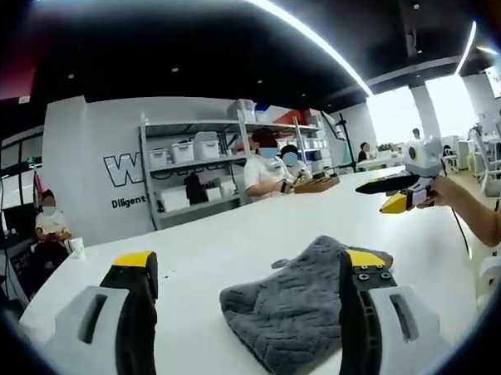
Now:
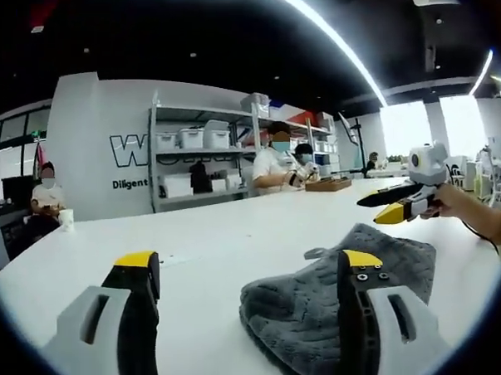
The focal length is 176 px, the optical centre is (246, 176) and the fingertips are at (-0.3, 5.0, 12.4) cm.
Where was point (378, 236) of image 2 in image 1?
[334, 247]
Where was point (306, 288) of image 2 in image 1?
[267, 291]
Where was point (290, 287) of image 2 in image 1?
[254, 291]
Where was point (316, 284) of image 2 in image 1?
[276, 288]
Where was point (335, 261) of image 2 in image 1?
[295, 270]
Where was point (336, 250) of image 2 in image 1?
[297, 260]
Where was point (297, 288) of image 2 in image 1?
[260, 291]
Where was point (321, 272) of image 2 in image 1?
[282, 279]
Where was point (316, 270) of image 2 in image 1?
[277, 277]
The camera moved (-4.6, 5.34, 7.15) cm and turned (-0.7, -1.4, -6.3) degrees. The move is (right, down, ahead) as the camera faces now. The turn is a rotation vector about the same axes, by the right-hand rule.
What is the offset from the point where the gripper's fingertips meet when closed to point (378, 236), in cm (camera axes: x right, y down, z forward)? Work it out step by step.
In image 1: (334, 247)
Lens distortion: too large to triangulate
Estimated depth ≈ 20.2 cm
Right of the camera ≈ 20.2 cm
Down from the camera ≈ 9.1 cm
Offset = (right, down, depth) - fingertips = (20.2, 9.1, 20.2) - (-0.3, 5.0, 12.4) = (20.5, 4.1, 7.8) cm
Would the fingertips close on that exact spot? no
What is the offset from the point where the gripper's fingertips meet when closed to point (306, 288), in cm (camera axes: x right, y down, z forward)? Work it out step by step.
In image 1: (267, 291)
Lens distortion: too large to triangulate
Estimated depth ≈ 15.0 cm
Right of the camera ≈ 6.3 cm
Down from the camera ≈ 11.8 cm
Offset = (right, down, depth) - fingertips = (6.3, 11.8, 15.0) - (-0.3, 5.0, 12.4) = (6.6, 6.8, 2.6) cm
Would the fingertips close on that exact spot? no
